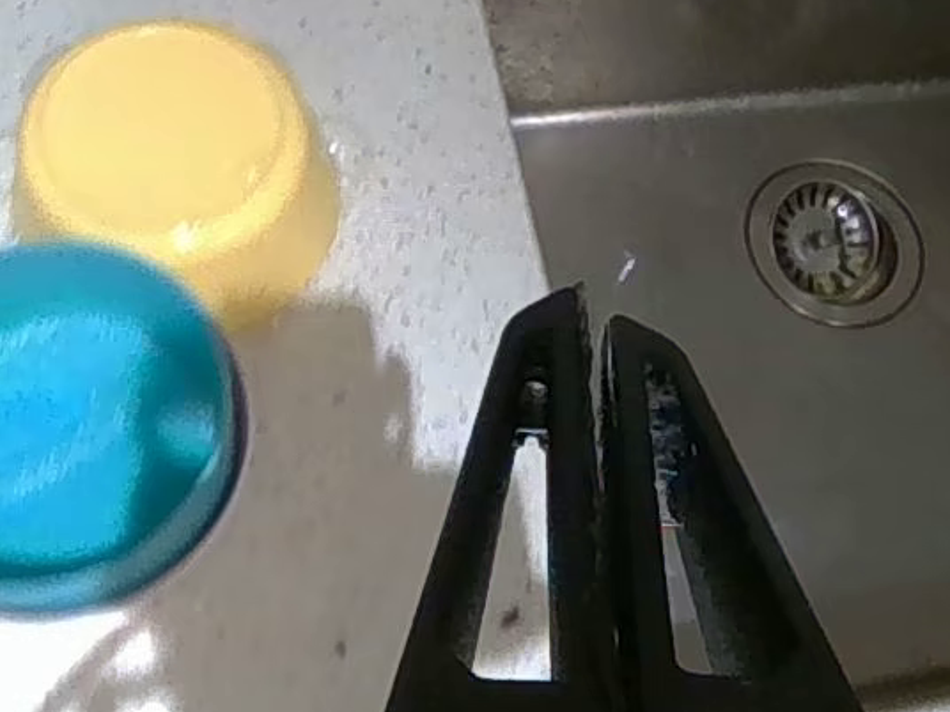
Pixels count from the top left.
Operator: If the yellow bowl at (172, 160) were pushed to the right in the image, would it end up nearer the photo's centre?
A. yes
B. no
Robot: A.
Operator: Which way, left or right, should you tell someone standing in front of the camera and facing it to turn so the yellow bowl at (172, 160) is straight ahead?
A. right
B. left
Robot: A.
